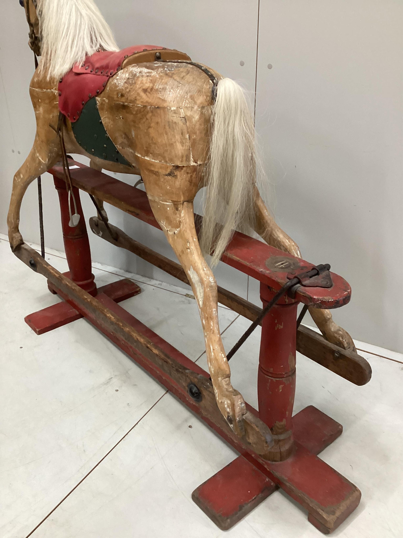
Before I pick it up, is the wooden rocking horse stand at (192, 380) wider than 70 centimeters?

No

Where along the depth axis is the red base foot at (254, 483), counting from the camera? (in cm)

170

